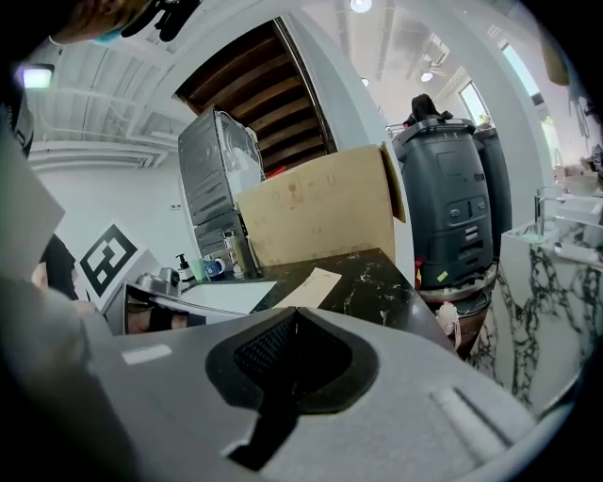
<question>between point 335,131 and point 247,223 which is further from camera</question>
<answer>Point 335,131</answer>
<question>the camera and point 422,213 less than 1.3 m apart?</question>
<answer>Yes</answer>
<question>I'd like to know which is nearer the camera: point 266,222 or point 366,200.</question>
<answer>Point 366,200</answer>
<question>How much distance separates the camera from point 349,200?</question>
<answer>0.403 m</answer>
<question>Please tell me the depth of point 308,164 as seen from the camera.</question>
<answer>0.393 m</answer>
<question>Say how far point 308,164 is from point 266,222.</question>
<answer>0.239 m</answer>
